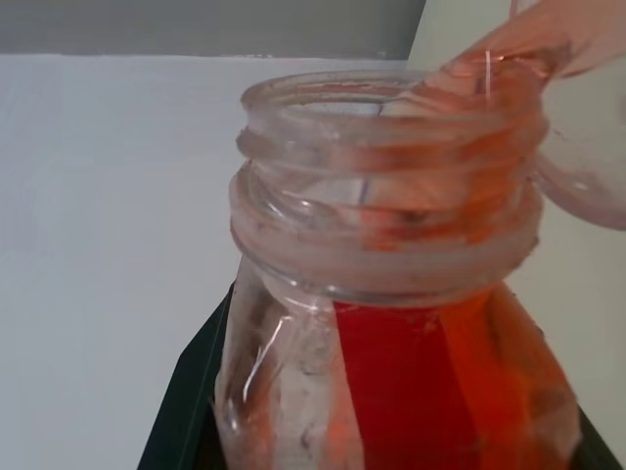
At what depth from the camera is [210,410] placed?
0.210 feet

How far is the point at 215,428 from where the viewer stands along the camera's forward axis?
63 millimetres

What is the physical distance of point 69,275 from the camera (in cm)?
45.9

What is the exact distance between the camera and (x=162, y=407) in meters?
0.06

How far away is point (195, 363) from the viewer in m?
0.07

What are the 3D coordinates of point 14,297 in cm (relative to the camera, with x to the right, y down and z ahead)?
(-34.6, 6.9, 44.0)

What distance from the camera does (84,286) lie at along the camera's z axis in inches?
17.84

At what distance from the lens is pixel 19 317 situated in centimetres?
42.7

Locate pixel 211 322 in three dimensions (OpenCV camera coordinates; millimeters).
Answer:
(-20, 17, 75)

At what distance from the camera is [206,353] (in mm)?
70

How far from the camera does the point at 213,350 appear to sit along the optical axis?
7.0 cm

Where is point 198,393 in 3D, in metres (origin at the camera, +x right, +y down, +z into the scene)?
(-0.019, 0.026, 0.064)
